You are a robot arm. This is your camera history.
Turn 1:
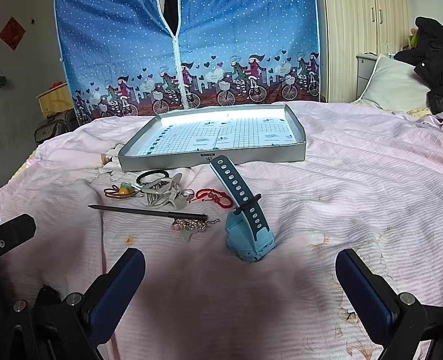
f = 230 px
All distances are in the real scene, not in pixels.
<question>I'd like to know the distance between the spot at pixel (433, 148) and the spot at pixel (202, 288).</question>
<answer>Approx. 44.7 cm</answer>
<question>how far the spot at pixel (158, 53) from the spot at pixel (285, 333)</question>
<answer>Approx. 124.5 cm</answer>
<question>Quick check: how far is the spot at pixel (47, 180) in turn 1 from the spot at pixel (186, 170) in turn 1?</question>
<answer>Approx. 32.7 cm</answer>
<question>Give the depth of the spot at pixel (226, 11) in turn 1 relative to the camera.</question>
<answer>Approx. 92.3 cm</answer>
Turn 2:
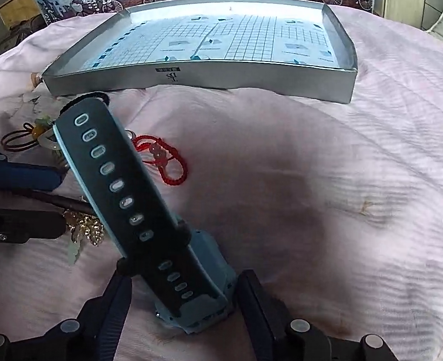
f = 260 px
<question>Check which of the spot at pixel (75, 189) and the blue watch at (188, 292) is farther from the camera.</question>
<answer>The spot at pixel (75, 189)</answer>
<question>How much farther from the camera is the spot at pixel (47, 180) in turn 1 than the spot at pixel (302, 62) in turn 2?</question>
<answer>14.2 cm</answer>
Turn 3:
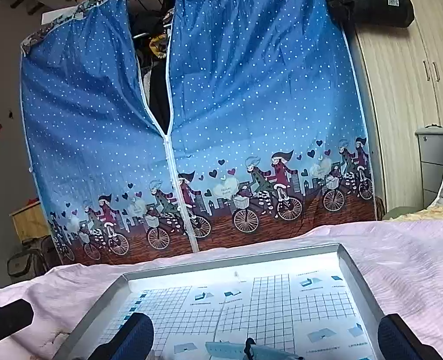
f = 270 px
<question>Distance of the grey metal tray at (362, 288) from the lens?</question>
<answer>Approx. 23.3 cm</answer>
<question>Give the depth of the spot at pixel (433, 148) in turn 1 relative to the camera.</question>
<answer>Approx. 27.7 cm</answer>
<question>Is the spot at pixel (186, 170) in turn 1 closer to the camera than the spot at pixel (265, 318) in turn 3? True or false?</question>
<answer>False</answer>
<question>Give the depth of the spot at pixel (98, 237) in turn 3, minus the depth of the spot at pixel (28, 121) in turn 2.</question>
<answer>84.6 cm</answer>
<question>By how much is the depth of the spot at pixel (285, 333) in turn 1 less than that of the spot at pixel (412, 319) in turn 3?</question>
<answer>3.6 cm</answer>
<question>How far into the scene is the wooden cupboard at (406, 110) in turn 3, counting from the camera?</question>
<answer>Approx. 95.4 cm</answer>
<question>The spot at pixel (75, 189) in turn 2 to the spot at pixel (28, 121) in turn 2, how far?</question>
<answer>Approx. 17.8 cm</answer>
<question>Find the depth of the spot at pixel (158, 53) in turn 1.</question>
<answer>Approx. 103.0 cm</answer>
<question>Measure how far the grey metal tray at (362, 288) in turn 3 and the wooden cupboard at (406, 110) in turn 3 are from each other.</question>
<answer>Approx. 106.6 cm</answer>
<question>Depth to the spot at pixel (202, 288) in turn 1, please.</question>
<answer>Approx. 18.6 cm</answer>
